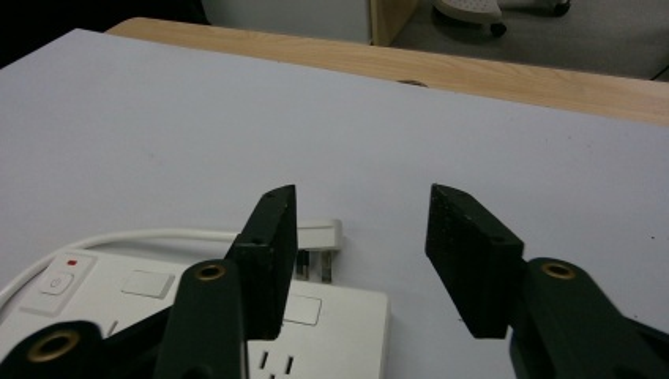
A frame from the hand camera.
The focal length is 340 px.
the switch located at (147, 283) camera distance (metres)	0.196
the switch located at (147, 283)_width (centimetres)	1.4
